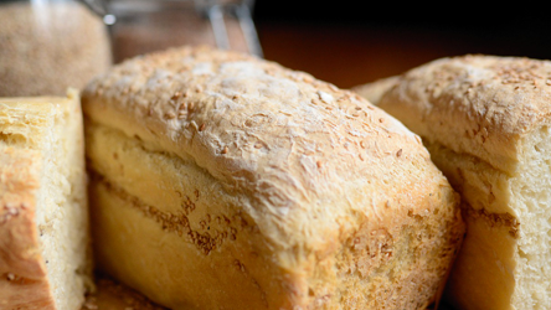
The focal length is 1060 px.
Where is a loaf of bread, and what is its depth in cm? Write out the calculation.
Pixel: (264, 201)
Edge pixels: (86, 119), (439, 283)
Span in pixels = sqrt((439 - 86)^2 + (283 - 119)^2) = 389 px
Physical span ≈ 19.5 cm
Distance from the camera = focal length * physical span / span in pixels = 1060 * 19.5 / 389 = 53.1 cm
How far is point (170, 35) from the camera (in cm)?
74.0
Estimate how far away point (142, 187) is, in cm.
56.5
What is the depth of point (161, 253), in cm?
55.9
